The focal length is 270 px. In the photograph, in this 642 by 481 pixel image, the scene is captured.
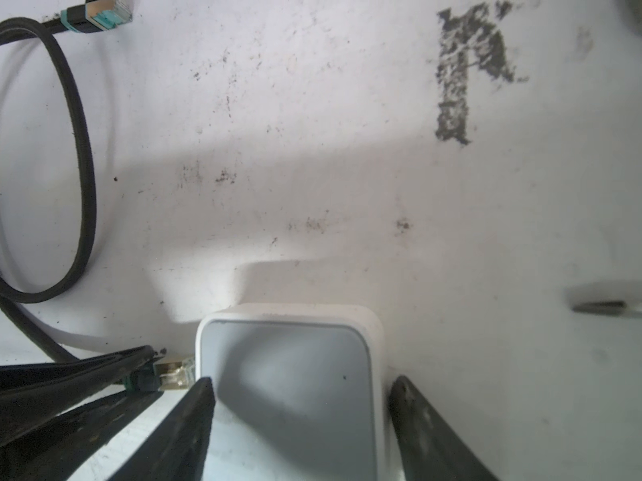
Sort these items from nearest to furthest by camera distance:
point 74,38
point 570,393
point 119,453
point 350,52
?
point 570,393 < point 350,52 < point 119,453 < point 74,38

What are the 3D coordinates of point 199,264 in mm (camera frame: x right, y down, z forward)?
(-60, 11, 131)

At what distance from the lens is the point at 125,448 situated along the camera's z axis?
14.1 cm

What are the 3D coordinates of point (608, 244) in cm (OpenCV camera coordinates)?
(8.3, 0.1, 8.4)

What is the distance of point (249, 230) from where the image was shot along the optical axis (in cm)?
12.2

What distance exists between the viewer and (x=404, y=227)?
0.10m

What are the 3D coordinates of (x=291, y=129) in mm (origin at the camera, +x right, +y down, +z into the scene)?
(-13, -46, 118)

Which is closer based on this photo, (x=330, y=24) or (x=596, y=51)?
(x=596, y=51)

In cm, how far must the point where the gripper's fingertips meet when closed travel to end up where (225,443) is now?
3.7

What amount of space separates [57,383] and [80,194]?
0.383 feet

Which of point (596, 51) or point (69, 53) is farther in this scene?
point (69, 53)

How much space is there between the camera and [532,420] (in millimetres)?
88

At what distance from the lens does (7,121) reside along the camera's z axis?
196 millimetres

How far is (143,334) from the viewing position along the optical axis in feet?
0.46

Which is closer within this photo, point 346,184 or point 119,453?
point 346,184

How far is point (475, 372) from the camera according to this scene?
0.09 m

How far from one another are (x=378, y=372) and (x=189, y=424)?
57 mm

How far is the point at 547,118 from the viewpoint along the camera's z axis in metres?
0.09

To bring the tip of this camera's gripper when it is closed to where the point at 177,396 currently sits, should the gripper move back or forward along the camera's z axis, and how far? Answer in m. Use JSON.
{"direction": "forward", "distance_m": 0.037}

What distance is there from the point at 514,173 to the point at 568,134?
0.02m

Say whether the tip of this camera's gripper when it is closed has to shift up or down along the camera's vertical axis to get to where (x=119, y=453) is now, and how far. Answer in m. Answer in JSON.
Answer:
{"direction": "down", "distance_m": 0.060}

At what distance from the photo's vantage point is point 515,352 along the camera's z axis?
90 millimetres

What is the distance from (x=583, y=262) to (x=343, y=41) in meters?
0.11

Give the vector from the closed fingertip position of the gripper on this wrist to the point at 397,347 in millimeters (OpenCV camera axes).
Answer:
(35, -13, 6)

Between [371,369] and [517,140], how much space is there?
84mm

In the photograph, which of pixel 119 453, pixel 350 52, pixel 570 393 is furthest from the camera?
pixel 119 453

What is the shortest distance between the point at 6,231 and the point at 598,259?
1.101ft
